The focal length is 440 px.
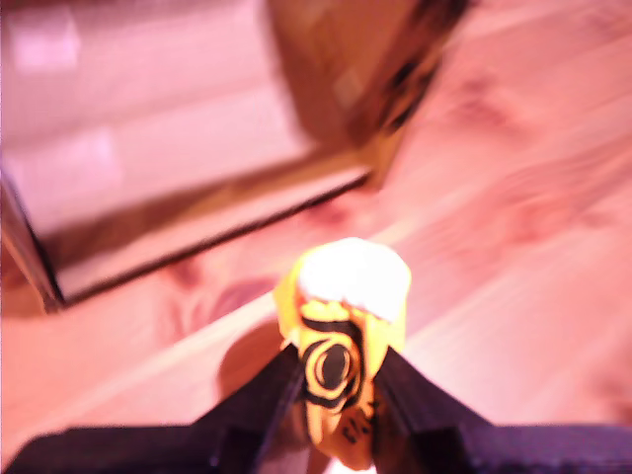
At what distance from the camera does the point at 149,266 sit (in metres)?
0.176

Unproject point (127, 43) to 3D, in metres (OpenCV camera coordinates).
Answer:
(-0.070, -0.072, 0.165)

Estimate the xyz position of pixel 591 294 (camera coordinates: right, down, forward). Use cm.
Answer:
(12.9, 2.6, 21.3)

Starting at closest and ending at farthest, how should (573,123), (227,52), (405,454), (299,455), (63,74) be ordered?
(405,454) < (299,455) < (63,74) < (227,52) < (573,123)

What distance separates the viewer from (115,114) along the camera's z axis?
0.163 meters

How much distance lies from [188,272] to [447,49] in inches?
5.05

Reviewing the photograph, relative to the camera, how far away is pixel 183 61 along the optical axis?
0.174 meters

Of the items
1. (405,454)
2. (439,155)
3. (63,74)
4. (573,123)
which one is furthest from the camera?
(573,123)

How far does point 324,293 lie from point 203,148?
10.6cm

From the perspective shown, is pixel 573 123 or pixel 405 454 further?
pixel 573 123

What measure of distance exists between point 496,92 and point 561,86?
5.5 centimetres

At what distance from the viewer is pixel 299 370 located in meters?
0.099

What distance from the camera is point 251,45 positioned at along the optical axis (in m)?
0.186

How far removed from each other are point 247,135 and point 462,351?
0.126 m

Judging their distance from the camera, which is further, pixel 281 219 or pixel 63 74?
pixel 281 219

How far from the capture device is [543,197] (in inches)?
9.50

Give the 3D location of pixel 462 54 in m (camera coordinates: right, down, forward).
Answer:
(0.096, -0.124, 0.299)

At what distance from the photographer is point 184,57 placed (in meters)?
0.174

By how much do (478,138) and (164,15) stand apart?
0.175 meters

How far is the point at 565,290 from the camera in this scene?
211mm

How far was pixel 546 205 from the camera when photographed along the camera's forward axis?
238 mm

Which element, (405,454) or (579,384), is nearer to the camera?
(405,454)

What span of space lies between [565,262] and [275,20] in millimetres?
177
